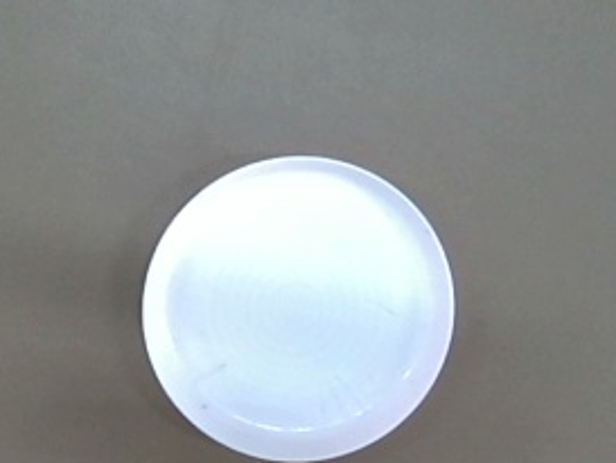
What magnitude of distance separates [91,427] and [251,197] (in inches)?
6.89

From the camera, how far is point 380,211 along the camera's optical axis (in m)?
0.52

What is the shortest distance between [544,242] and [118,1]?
0.29 metres

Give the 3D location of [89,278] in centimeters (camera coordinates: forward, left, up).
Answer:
(51.8, 13.2, -2.9)

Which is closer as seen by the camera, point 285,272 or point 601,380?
point 285,272

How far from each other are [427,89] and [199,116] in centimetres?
13.4

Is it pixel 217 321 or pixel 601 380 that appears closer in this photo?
pixel 217 321

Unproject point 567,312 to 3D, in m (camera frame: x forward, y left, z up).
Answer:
(0.548, -0.157, -0.051)

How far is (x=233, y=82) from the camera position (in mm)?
515

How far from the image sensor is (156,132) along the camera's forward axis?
0.51m

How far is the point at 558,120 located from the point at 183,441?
0.30 m

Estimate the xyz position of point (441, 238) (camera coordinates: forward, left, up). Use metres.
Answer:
(0.536, -0.079, -0.005)

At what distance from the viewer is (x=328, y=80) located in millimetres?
520

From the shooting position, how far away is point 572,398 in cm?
55.4

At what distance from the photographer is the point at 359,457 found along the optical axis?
0.55 meters

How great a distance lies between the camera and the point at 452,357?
54.4 cm

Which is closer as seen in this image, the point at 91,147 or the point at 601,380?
the point at 91,147

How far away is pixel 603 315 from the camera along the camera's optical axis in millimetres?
550

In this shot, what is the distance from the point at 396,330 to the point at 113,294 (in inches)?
6.75

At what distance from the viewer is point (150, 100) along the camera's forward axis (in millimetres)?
512
